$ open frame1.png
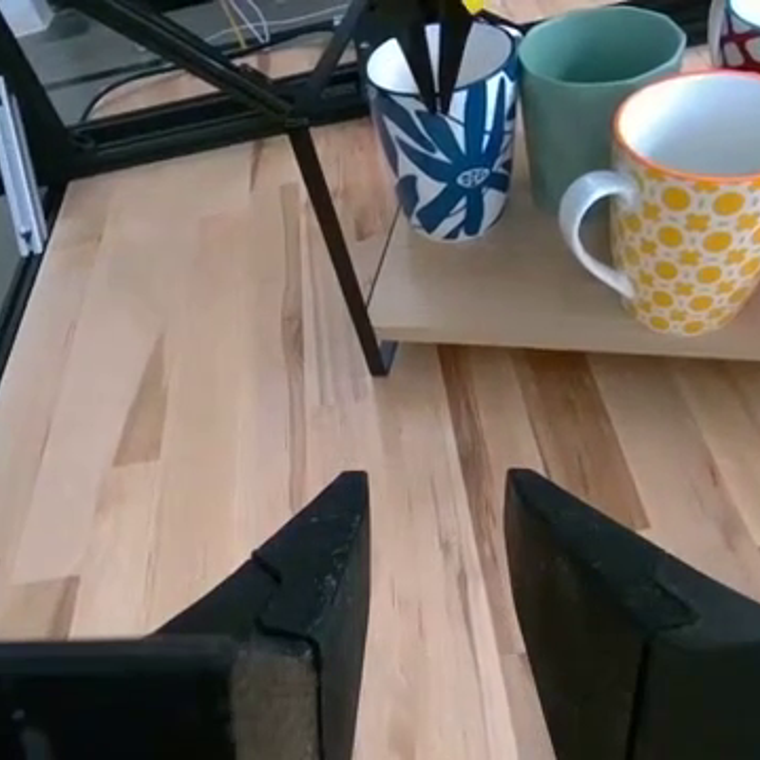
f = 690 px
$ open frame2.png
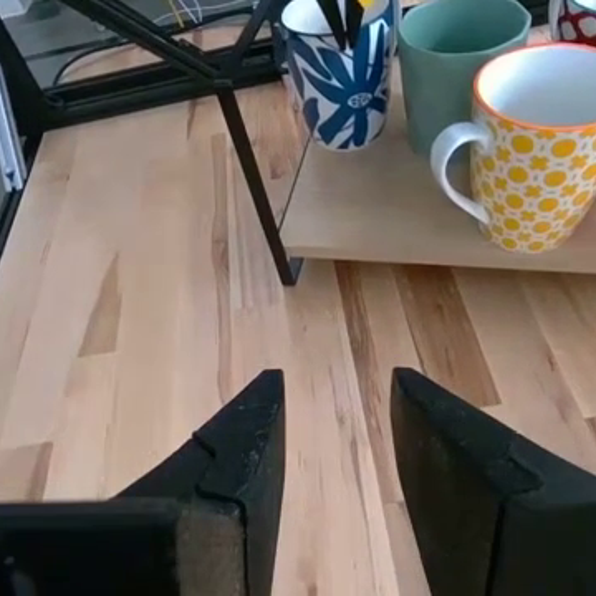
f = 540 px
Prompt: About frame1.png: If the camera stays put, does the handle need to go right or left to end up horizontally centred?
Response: left

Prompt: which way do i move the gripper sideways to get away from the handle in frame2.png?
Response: left

